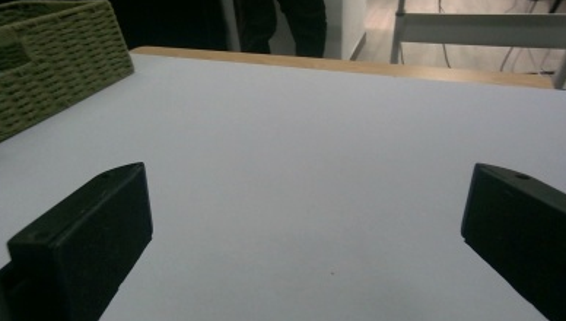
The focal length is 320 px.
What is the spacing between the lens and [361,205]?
0.264 metres

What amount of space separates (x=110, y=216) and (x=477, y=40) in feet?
5.916

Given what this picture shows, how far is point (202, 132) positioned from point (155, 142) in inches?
2.14

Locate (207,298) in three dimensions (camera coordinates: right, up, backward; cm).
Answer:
(-5.0, -9.1, -20.8)

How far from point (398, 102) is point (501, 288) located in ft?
0.795

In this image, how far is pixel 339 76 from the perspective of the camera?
1.514 ft

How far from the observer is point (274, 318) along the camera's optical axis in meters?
0.195

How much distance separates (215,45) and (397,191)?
5.423 ft

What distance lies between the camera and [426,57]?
214.7 centimetres

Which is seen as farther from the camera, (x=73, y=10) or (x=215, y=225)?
(x=73, y=10)

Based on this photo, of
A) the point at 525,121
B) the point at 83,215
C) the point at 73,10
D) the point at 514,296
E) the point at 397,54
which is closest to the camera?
the point at 83,215

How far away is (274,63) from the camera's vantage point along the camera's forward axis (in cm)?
57.4

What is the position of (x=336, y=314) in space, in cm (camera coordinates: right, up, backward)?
(3.2, -9.4, -19.5)

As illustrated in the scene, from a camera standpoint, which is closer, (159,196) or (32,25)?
(159,196)

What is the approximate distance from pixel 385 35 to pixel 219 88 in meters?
2.445

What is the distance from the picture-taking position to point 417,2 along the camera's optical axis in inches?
121.84

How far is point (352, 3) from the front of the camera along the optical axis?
6.134 ft

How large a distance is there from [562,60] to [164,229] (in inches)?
72.61

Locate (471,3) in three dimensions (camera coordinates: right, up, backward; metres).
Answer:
(1.761, 1.464, -2.969)

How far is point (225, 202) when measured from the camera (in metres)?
0.277

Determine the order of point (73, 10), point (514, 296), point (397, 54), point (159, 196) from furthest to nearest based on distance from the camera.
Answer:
point (397, 54) → point (73, 10) → point (159, 196) → point (514, 296)

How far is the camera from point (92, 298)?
64 mm

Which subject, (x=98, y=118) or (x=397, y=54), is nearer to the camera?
(x=98, y=118)
